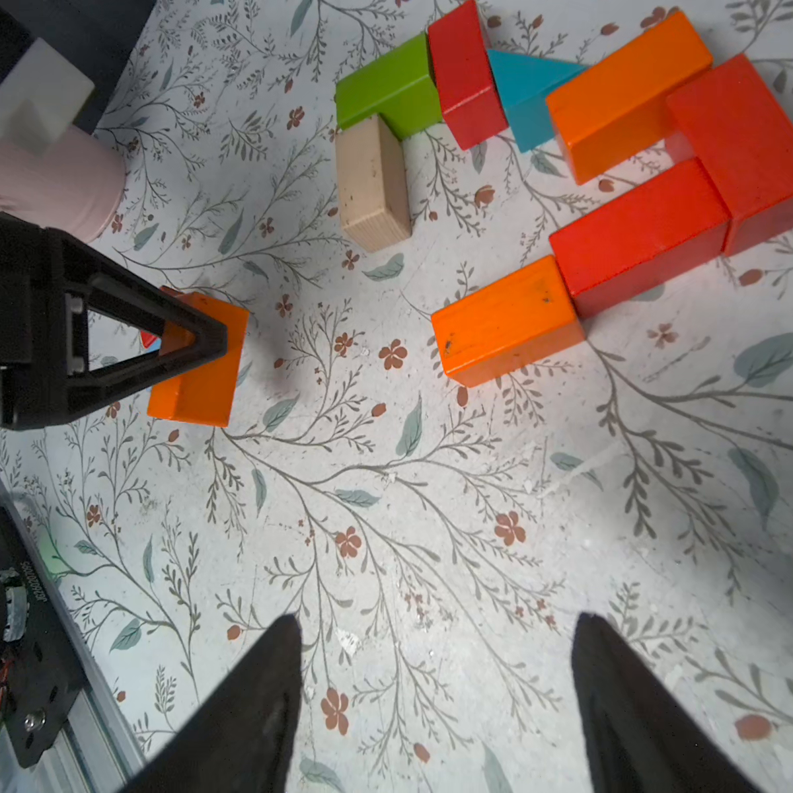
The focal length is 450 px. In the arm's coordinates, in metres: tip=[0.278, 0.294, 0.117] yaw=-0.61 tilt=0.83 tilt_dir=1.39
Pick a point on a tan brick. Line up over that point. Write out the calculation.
Tan brick: at (373, 182)
Spot straight below the gripper: (550, 585)
Error right in the picture ≈ -0.074 m
Error up in the picture ≈ 0.185 m
Picture right, in the arm's axes = (cos(yaw), sin(yaw)) = (cos(-0.61), sin(-0.61)) = (0.820, -0.573)
Picture up, in the arm's axes = (-sin(yaw), cos(yaw)) = (0.573, 0.820)
Move = error right * picture right + error up * picture up = -0.074 * (0.820, -0.573) + 0.185 * (0.573, 0.820) = (0.045, 0.194) m
New position = tip + move = (0.278, 0.294) + (0.045, 0.194) = (0.323, 0.488) m
Length of the move = sqrt(0.045^2 + 0.194^2) = 0.199 m
Already lined up (within 0.02 m)? 0.199 >= 0.02, so no
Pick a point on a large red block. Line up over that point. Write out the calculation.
Large red block: at (744, 152)
Spot straight below the gripper: (550, 585)
Error right in the picture ≈ 0.086 m
Error up in the picture ≈ 0.144 m
Picture right, in the arm's axes = (cos(yaw), sin(yaw)) = (cos(-0.61), sin(-0.61)) = (0.820, -0.573)
Picture up, in the arm's axes = (-sin(yaw), cos(yaw)) = (0.573, 0.820)
Move = error right * picture right + error up * picture up = 0.086 * (0.820, -0.573) + 0.144 * (0.573, 0.820) = (0.153, 0.069) m
New position = tip + move = (0.278, 0.294) + (0.153, 0.069) = (0.431, 0.363) m
Length of the move = sqrt(0.153^2 + 0.069^2) = 0.168 m
Already lined up (within 0.02 m)? 0.168 >= 0.02, so no
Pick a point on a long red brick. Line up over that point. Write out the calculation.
Long red brick: at (640, 237)
Spot straight below the gripper: (550, 585)
Error right in the picture ≈ 0.049 m
Error up in the picture ≈ 0.122 m
Picture right, in the arm's axes = (cos(yaw), sin(yaw)) = (cos(-0.61), sin(-0.61)) = (0.820, -0.573)
Picture up, in the arm's axes = (-sin(yaw), cos(yaw)) = (0.573, 0.820)
Move = error right * picture right + error up * picture up = 0.049 * (0.820, -0.573) + 0.122 * (0.573, 0.820) = (0.110, 0.072) m
New position = tip + move = (0.278, 0.294) + (0.110, 0.072) = (0.388, 0.366) m
Length of the move = sqrt(0.110^2 + 0.072^2) = 0.131 m
Already lined up (within 0.02 m)? 0.131 >= 0.02, so no
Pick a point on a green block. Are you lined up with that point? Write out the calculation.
Green block: at (387, 86)
Spot straight below the gripper: (550, 585)
Error right in the picture ≈ -0.067 m
Error up in the picture ≈ 0.239 m
Picture right, in the arm's axes = (cos(yaw), sin(yaw)) = (cos(-0.61), sin(-0.61)) = (0.820, -0.573)
Picture up, in the arm's axes = (-sin(yaw), cos(yaw)) = (0.573, 0.820)
Move = error right * picture right + error up * picture up = -0.067 * (0.820, -0.573) + 0.239 * (0.573, 0.820) = (0.082, 0.234) m
New position = tip + move = (0.278, 0.294) + (0.082, 0.234) = (0.360, 0.528) m
Length of the move = sqrt(0.082^2 + 0.234^2) = 0.248 m
Lined up (within 0.02 m)? 0.248 >= 0.02, so no
